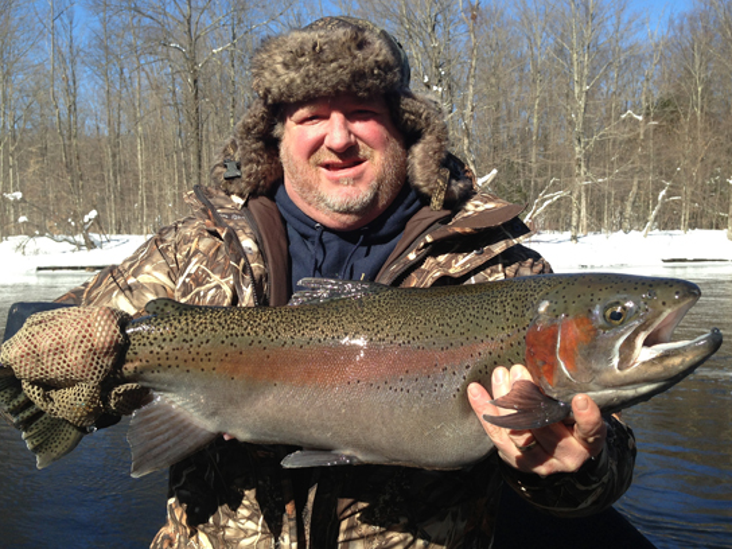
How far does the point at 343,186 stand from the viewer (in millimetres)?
2764

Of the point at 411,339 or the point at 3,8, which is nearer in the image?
the point at 411,339

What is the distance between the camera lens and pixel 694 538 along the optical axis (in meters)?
4.04

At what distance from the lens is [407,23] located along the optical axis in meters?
25.4

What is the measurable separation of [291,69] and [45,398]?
162 centimetres

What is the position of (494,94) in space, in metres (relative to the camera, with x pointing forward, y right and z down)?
(34.96, 6.79, -9.49)

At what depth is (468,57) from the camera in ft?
94.3

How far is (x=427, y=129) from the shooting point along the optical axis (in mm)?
2982

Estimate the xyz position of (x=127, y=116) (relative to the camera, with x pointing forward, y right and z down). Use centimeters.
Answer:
(3785, -1349, -893)

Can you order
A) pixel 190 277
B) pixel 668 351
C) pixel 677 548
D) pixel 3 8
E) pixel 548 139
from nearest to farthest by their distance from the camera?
pixel 668 351, pixel 190 277, pixel 677 548, pixel 3 8, pixel 548 139

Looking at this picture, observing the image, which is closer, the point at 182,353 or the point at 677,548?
the point at 182,353

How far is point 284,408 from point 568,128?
120 ft

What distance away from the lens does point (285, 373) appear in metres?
2.15

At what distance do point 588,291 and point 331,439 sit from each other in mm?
945

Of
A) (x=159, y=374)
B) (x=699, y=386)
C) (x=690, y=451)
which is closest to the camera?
(x=159, y=374)

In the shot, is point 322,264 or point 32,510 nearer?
point 322,264

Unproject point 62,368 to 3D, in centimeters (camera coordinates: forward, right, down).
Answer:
(217, -98, 30)

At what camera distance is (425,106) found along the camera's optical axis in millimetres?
3008

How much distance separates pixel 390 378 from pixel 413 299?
291 millimetres

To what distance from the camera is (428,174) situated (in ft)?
9.30

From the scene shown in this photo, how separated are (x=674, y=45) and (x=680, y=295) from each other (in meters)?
42.6

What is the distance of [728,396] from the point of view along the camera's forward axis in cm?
646

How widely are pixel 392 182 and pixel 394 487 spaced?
49.7 inches
